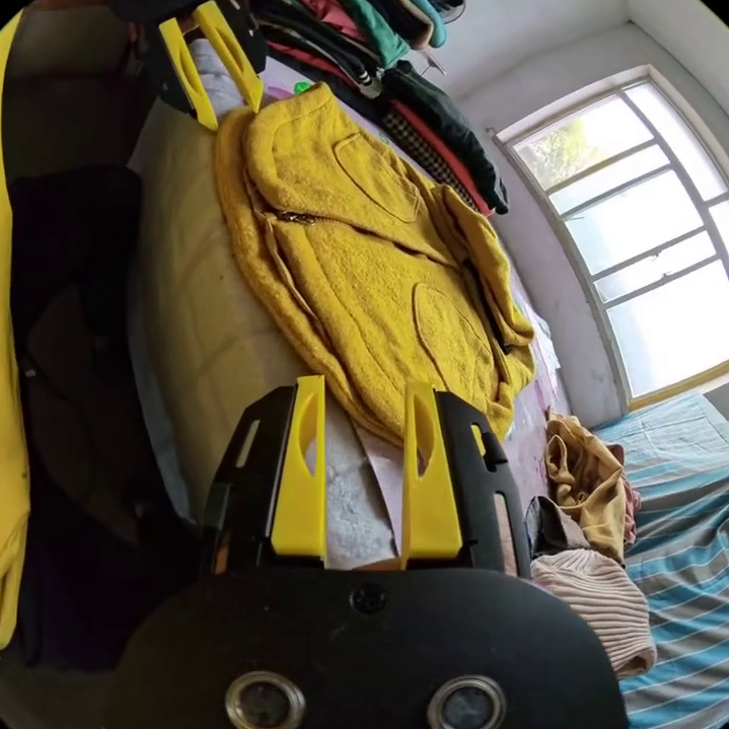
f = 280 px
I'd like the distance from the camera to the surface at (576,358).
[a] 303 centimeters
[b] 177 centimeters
[b]
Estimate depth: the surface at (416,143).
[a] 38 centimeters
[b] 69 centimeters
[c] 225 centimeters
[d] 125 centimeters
[b]
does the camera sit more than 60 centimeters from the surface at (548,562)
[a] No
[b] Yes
[a]
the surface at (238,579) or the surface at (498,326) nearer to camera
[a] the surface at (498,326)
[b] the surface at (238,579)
[b]
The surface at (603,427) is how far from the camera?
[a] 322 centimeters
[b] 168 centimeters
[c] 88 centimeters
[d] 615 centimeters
[b]
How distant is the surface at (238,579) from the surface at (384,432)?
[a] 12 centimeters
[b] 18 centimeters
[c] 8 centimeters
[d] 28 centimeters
[b]
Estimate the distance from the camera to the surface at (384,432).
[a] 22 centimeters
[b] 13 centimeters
[a]
